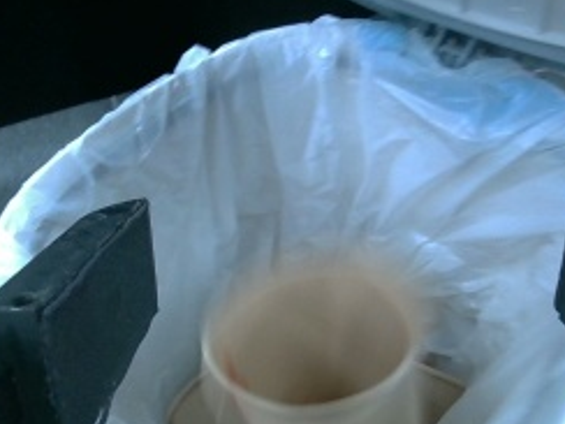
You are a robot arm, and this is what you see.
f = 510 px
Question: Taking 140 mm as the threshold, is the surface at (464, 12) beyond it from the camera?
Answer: yep

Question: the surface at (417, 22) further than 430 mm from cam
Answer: nope

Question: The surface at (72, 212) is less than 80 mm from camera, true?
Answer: nope

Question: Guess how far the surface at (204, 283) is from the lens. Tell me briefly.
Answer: About 278 mm.

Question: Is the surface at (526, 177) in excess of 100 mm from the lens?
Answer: yep

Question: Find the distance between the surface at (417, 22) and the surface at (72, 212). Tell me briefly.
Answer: ~167 mm

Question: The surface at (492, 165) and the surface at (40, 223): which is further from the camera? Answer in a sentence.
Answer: That would be the surface at (492, 165).

